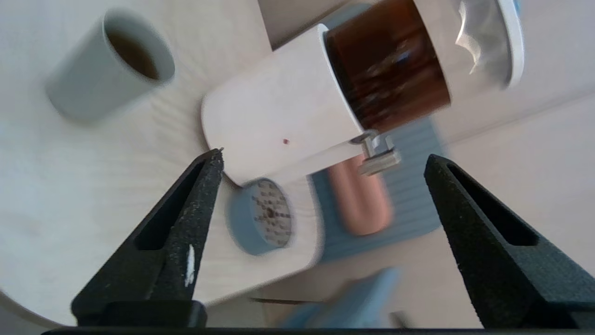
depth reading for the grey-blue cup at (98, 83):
28.9 cm
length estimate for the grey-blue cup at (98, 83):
13.0 cm
